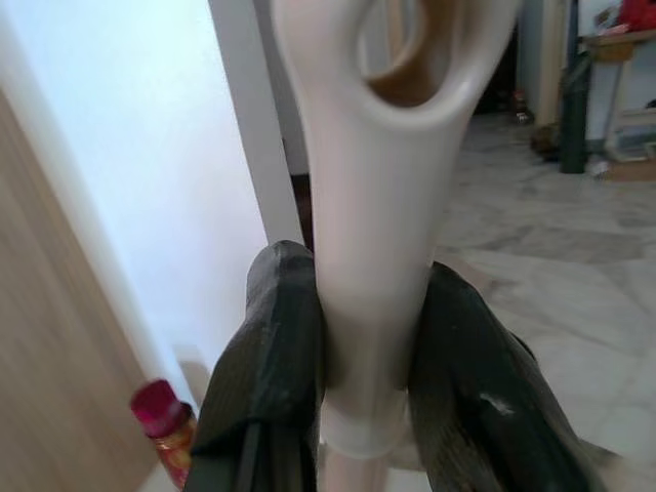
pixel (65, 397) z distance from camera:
838 mm
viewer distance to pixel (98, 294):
907 mm
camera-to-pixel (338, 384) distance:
81 mm
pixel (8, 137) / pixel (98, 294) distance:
348 mm
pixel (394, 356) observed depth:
76 mm
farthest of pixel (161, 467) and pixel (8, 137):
pixel (161, 467)
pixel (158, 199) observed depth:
747 mm
